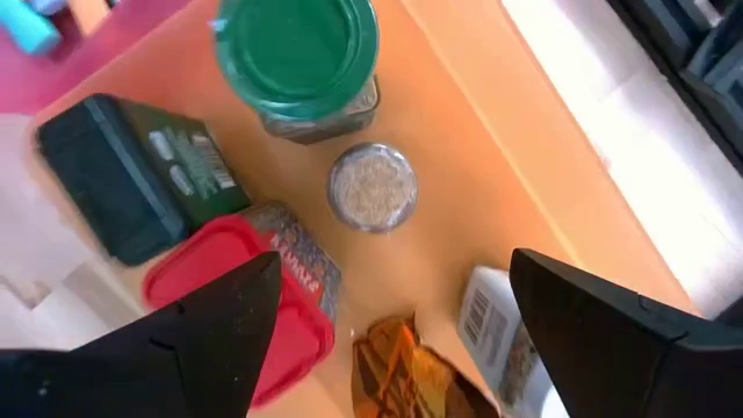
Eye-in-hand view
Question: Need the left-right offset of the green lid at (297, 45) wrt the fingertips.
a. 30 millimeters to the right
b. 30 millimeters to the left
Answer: b. 30 millimeters to the left

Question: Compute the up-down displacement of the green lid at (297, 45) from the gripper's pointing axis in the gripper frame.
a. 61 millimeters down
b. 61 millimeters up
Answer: b. 61 millimeters up

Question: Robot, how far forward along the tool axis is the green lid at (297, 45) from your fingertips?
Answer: 14 millimeters

